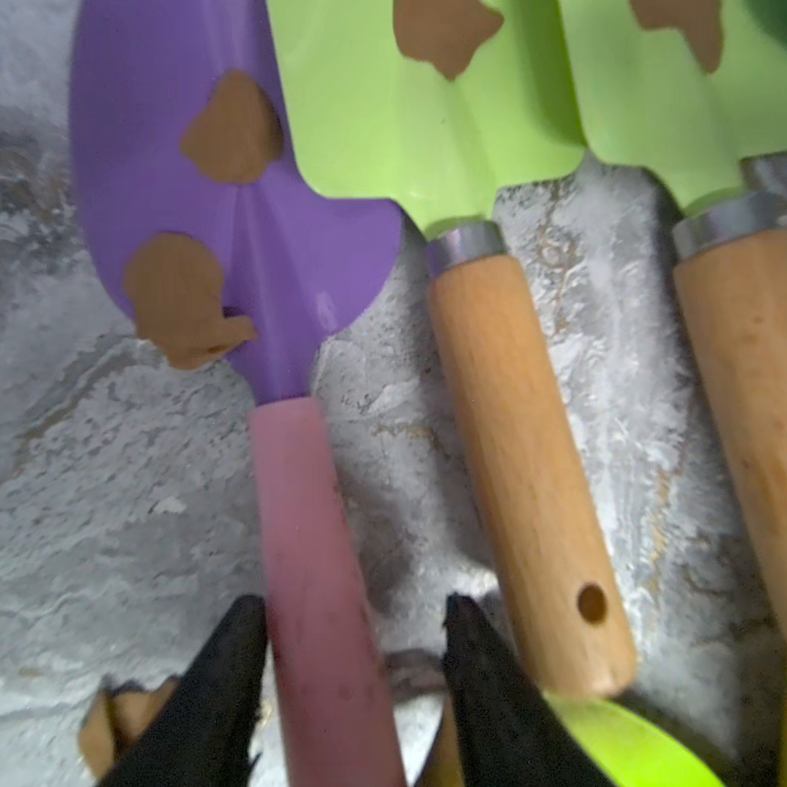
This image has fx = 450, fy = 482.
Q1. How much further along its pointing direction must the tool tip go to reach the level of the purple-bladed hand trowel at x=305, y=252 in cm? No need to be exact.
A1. 5 cm

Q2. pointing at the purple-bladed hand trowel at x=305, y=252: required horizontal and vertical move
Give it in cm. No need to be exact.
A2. 1 cm to the left; 6 cm up

